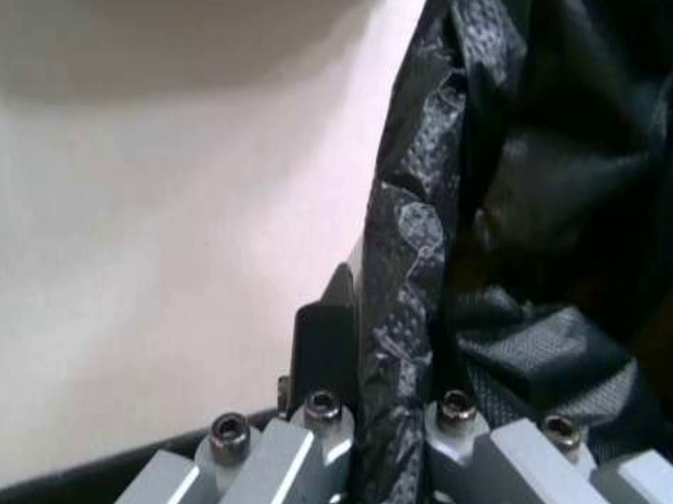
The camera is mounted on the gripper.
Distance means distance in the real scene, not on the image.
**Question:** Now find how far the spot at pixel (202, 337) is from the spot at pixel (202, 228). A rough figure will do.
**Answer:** The spot at pixel (202, 228) and the spot at pixel (202, 337) are 10 centimetres apart.

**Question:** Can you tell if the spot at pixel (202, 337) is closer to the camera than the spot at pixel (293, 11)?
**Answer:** No

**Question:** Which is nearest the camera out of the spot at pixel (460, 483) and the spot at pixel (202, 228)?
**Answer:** Looking at the spot at pixel (460, 483) and the spot at pixel (202, 228), what sits nearer the lens is the spot at pixel (460, 483).

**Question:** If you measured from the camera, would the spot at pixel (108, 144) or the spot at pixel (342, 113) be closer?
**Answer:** Of the spot at pixel (108, 144) and the spot at pixel (342, 113), the one in front from the camera's view is the spot at pixel (108, 144).

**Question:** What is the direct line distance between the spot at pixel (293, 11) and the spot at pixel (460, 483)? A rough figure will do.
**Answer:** Straight-line distance, the spot at pixel (293, 11) to the spot at pixel (460, 483): 35 centimetres.

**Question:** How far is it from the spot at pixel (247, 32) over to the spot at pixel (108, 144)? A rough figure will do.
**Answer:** Straight-line distance, the spot at pixel (247, 32) to the spot at pixel (108, 144): 13 centimetres.

